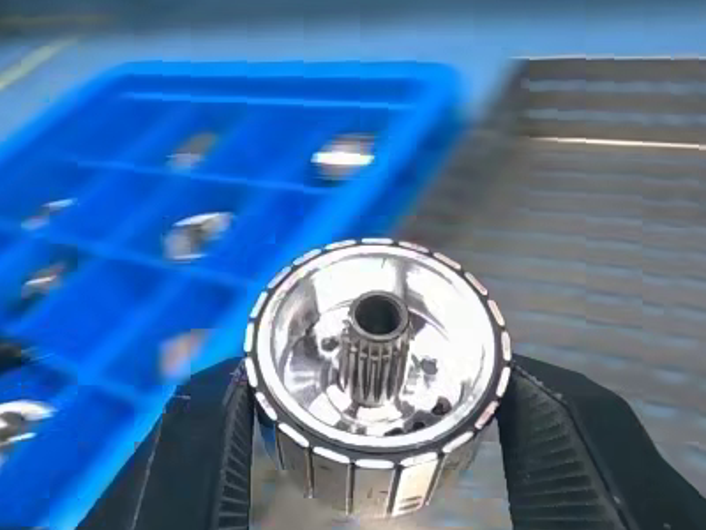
estimated depth of point (639, 373):
0.24 m
est. distance point (666, 348) to the metal roller at (373, 371):
0.19 m
point (198, 295) or the metal roller at (373, 371) farther away:
point (198, 295)
range to point (46, 182):
0.40 m
farther of point (90, 214) and point (666, 348):
point (90, 214)
point (315, 272)-to-point (311, 103) depth gap:
0.27 m
